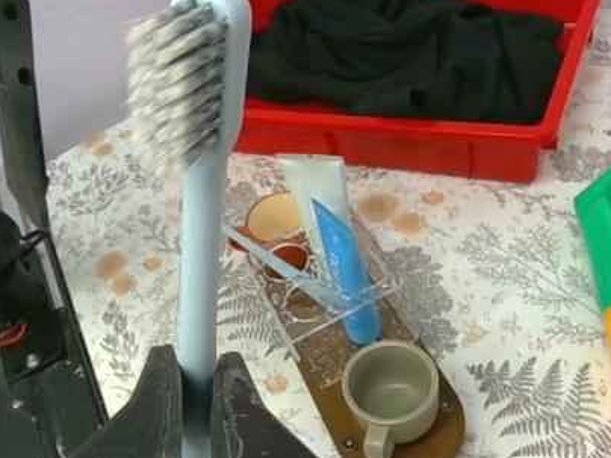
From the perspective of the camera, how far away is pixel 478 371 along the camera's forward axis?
550 millimetres

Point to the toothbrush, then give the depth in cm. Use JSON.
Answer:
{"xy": [201, 215], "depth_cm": 11.3}

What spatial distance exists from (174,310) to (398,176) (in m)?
0.27

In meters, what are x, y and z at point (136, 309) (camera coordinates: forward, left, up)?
(0.672, 0.179, -0.085)

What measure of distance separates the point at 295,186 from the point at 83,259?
1.187 ft

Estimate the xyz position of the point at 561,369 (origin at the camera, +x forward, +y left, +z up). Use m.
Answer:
(0.537, -0.198, -0.111)

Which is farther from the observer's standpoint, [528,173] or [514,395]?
[528,173]

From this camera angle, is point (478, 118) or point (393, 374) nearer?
point (393, 374)

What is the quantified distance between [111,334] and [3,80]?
39.5cm

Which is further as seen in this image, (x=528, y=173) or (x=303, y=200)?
(x=528, y=173)

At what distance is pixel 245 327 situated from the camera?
2.052ft

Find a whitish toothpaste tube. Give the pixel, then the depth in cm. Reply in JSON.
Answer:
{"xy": [300, 188], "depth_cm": 48.8}

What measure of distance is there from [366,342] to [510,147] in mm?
231

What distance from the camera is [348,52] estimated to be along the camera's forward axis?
0.78 metres

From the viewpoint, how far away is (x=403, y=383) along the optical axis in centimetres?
50.6

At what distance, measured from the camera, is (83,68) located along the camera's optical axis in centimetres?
89.5

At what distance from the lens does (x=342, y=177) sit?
18.47 inches

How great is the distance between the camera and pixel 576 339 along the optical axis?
552 millimetres

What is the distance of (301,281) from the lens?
1.676ft

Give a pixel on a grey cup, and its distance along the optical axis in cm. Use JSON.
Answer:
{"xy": [390, 386], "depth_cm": 50.7}
